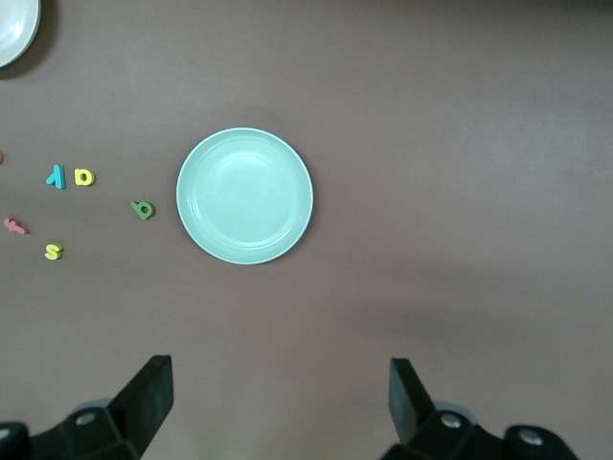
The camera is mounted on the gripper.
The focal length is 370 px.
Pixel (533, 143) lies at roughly 55.2 centimetres from the camera.
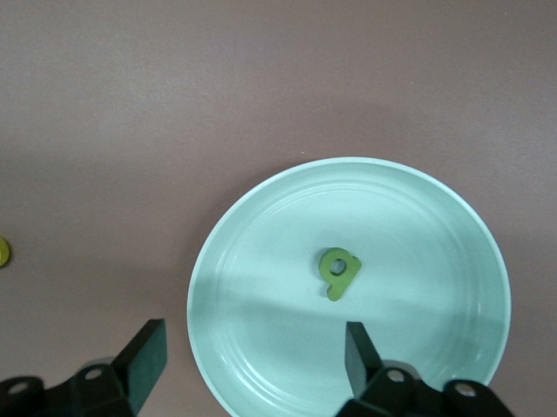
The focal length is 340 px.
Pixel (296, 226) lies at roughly 22.0 centimetres from the camera.
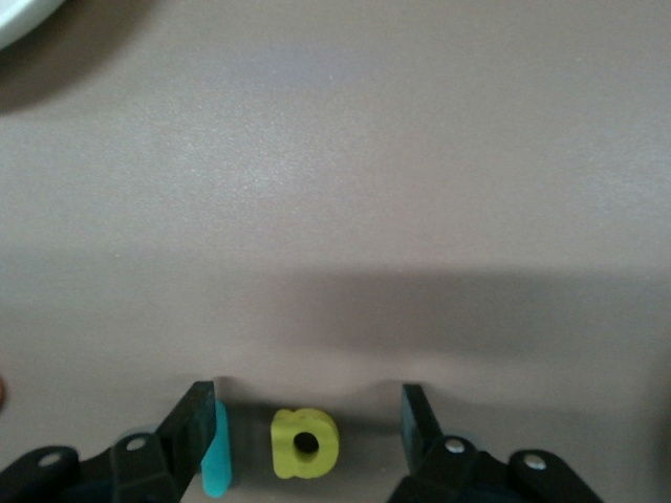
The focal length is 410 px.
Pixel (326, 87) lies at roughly 15.1 centimetres from the camera.
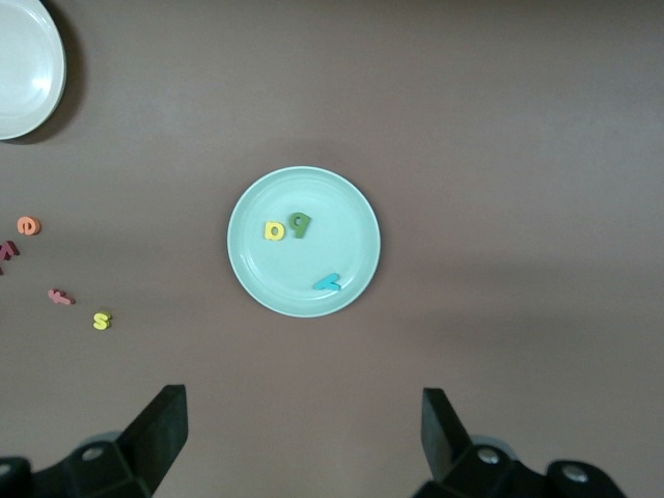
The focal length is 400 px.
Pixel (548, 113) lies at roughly 50.7 centimetres from the camera.
